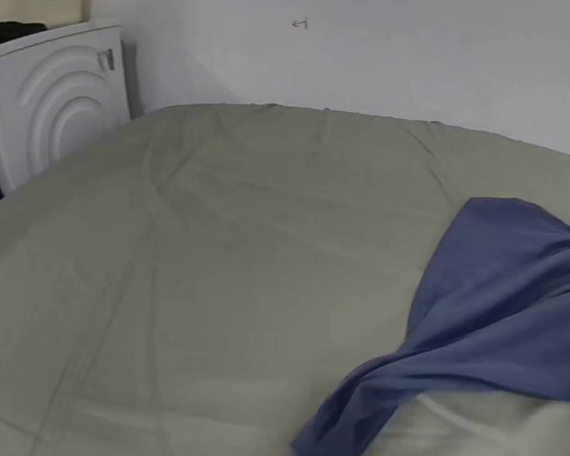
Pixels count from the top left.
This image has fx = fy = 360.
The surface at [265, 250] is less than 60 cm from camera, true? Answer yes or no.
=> Yes
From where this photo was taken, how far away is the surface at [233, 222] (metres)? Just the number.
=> 0.441
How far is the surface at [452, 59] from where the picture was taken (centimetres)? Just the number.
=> 95.4
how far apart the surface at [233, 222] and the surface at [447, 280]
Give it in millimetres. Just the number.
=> 257
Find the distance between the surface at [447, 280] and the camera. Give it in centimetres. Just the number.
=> 32.2
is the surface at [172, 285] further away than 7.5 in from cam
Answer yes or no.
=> Yes
